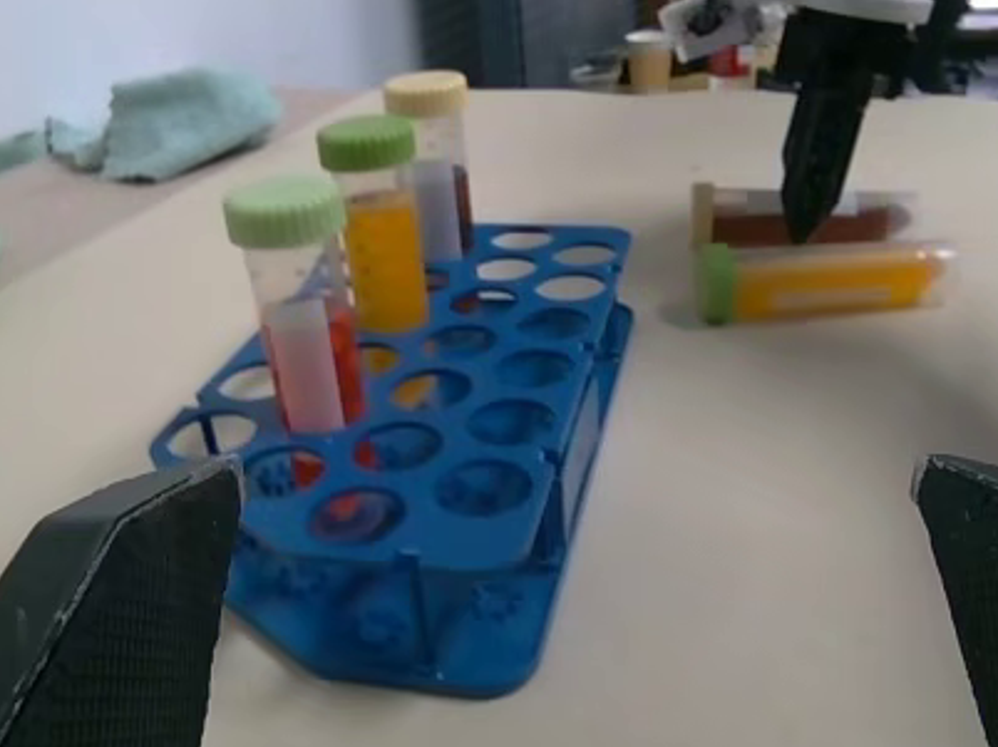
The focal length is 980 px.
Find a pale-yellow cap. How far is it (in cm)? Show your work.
Pixel: (425, 93)
Edges: (386, 94), (465, 94)
Apparent size = 465 - 386 = 79 px
Real size ≈ 3.4 cm
Depth = focal length * real size / apparent size = 980 * 3.4 / 79 = 42.2 cm
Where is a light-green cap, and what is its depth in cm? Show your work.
Pixel: (299, 209)
Edges: (227, 218), (343, 206)
Apparent size = sqrt((343 - 227)^2 + (218 - 206)^2) = 117 px
Real size ≈ 3.4 cm
Depth = focal length * real size / apparent size = 980 * 3.4 / 117 = 28.5 cm
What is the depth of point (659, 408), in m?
0.395
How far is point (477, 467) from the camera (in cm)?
29.2
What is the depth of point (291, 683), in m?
0.279
